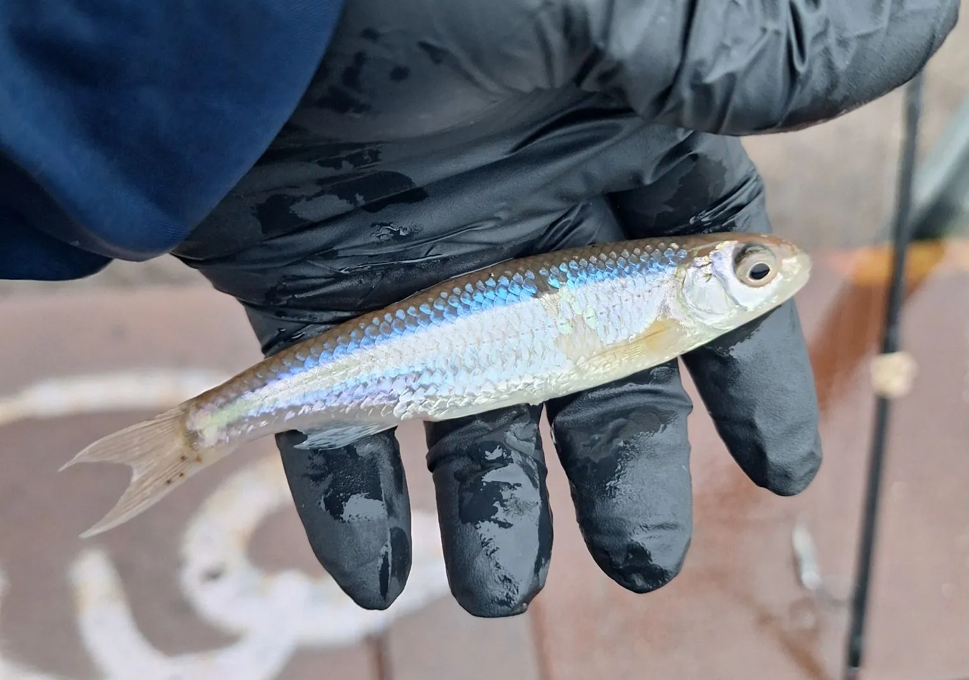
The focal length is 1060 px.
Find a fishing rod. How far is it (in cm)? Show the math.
Location: (882, 397)
Opposite edges: (852, 678), (920, 72)
Span in the image = sqrt((920 - 852)^2 + (678 - 72)^2) = 610 px
True span ≈ 20.0 cm
Distance = focal length * true span / span in the image = 1060 * 20.0 / 610 = 34.8 cm
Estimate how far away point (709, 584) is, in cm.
36.4
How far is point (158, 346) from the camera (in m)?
0.396
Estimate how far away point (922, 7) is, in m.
0.238
